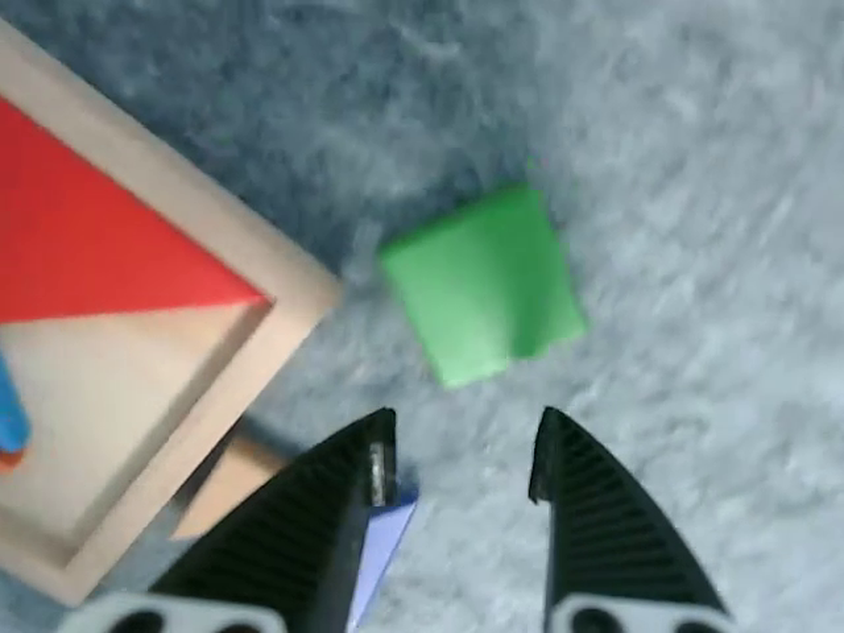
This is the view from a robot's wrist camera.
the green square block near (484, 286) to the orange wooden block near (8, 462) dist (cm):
12.5
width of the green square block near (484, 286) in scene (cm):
3.5
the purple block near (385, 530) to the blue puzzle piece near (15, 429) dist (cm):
9.5
